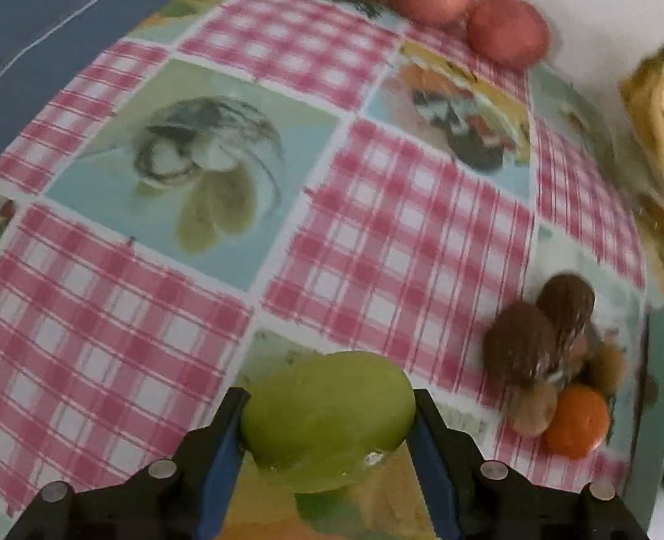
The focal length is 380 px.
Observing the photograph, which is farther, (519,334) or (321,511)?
(519,334)

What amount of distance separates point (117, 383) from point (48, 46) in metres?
0.242

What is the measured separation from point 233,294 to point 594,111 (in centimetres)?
41.8

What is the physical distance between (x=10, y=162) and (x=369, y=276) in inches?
7.72

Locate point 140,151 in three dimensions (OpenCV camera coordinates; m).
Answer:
(-0.092, -0.059, 0.162)

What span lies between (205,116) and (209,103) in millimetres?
10

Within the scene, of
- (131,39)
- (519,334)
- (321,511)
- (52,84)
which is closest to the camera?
(321,511)

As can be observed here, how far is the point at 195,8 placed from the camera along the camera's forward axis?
21.5 centimetres

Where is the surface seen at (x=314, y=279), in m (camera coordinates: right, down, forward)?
(-0.007, 0.004, 0.159)

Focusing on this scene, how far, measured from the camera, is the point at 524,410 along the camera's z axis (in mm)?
143

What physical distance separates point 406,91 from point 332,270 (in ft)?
0.447

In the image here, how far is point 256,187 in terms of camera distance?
0.555ft

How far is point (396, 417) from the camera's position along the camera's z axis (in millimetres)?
94

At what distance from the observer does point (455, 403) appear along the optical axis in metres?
0.153

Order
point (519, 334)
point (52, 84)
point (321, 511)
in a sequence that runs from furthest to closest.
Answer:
point (52, 84), point (519, 334), point (321, 511)

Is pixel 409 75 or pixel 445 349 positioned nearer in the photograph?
pixel 445 349

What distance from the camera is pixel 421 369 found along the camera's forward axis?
155 mm

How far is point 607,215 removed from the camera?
235mm

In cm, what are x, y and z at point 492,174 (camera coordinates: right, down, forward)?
(9.6, -5.9, 21.1)

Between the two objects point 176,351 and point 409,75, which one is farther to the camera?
point 409,75

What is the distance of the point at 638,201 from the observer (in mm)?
268

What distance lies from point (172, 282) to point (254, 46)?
0.161 meters

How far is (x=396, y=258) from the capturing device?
0.173 meters
